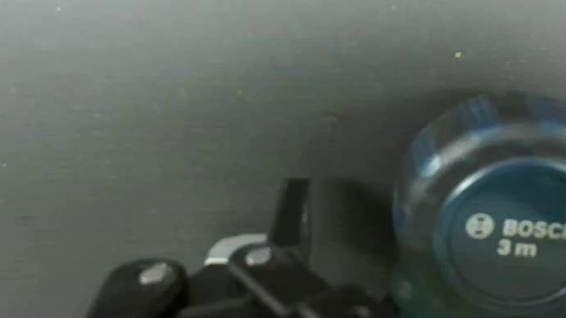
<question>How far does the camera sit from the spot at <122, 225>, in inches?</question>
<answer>Approx. 7.6 in.</answer>
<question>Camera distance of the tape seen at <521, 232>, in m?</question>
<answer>Approx. 0.138 m.</answer>
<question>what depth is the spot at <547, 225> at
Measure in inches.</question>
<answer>Approx. 5.4 in.</answer>
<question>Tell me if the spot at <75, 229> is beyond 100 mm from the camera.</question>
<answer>Yep.</answer>
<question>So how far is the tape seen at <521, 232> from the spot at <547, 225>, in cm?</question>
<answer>Approx. 0.6 cm.</answer>
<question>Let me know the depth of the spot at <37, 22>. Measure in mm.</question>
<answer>Approx. 176 mm.</answer>
